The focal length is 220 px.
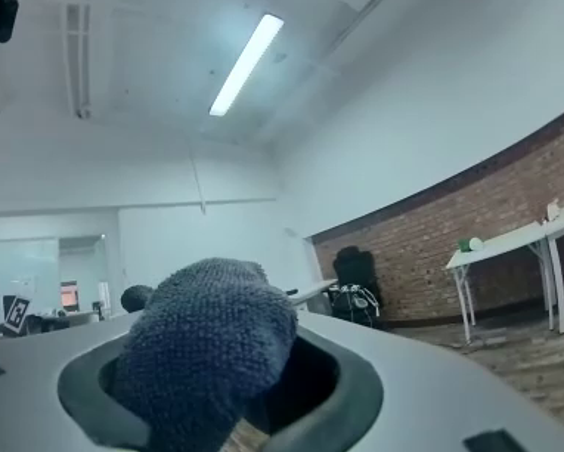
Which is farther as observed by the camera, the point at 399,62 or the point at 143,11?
the point at 399,62

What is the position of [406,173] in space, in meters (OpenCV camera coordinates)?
(1.405, -0.543, 2.422)

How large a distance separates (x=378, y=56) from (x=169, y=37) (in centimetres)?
243.5

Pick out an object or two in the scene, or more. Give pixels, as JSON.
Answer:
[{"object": "cloth", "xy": [201, 370]}]

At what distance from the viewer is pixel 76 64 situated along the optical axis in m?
1.32

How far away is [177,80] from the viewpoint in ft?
7.21

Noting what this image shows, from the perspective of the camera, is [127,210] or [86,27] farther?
[127,210]

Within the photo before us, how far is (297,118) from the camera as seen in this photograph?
11.049ft

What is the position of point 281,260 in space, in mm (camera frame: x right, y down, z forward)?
(-4, 524, 3427)

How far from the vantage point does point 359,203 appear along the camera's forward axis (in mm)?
2913

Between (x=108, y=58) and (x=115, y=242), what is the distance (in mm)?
2127

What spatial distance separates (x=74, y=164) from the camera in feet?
6.12

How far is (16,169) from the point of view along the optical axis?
1.38m

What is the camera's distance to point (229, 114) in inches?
111.80

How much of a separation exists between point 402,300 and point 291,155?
2.61 m

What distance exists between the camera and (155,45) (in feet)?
5.34

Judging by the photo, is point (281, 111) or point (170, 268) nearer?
point (170, 268)

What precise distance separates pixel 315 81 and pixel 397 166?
4.849 ft
